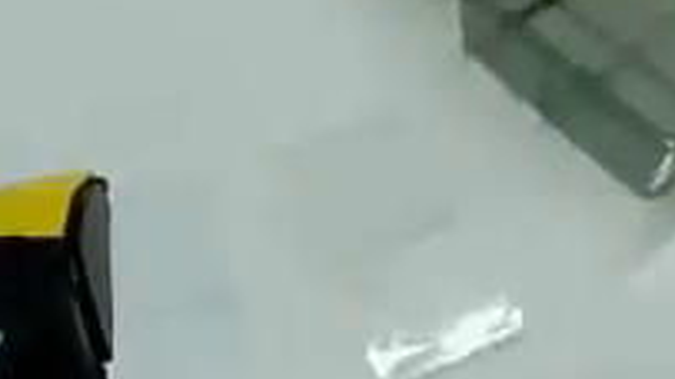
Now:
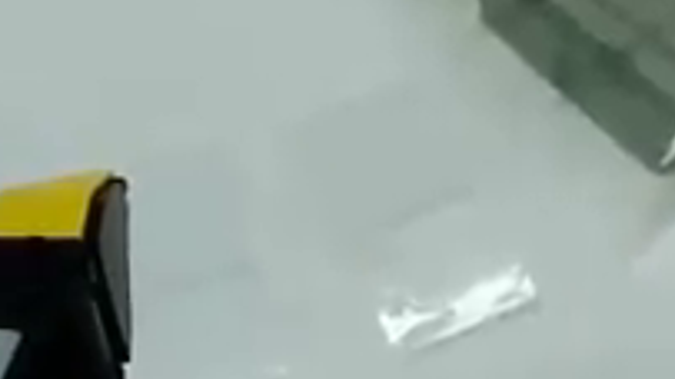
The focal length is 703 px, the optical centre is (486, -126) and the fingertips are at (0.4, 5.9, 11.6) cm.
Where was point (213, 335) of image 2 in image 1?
[199, 366]
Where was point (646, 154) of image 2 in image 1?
[633, 179]
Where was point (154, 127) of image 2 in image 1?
[139, 152]
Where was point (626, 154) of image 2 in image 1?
[612, 179]
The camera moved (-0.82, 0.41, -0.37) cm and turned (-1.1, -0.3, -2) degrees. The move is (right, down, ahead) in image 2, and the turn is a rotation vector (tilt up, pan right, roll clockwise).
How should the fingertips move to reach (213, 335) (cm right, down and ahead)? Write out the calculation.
Match in image 1: (199, 366)
Lens distortion: too large to triangulate
Depth by eye ≈ 18.1 cm
Right of the camera ≈ -9.0 cm
Down from the camera ≈ 15.1 cm
From the fingertips = (right, down, depth) - fingertips = (-9.0, 15.1, 18.1) - (0.4, 5.9, 11.6) = (-9.4, 9.2, 6.5) cm
Between the fingers? no
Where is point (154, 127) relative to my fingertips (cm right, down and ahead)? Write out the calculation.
Match in image 1: (139, 152)
Lens distortion: too large to triangulate
Depth by eye ≈ 24.7 cm
Right of the camera ≈ -13.4 cm
Down from the camera ≈ 10.2 cm
From the fingertips = (right, down, depth) - fingertips = (-13.4, 10.2, 24.7) - (0.4, 5.9, 11.6) = (-13.8, 4.3, 13.1) cm
Between the fingers? no
